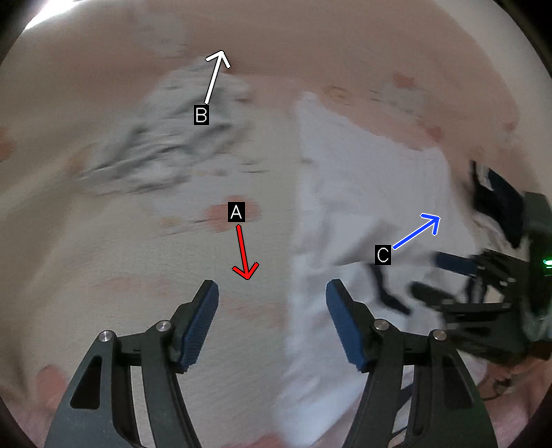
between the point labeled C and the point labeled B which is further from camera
the point labeled B

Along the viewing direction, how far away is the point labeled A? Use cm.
16.7 cm

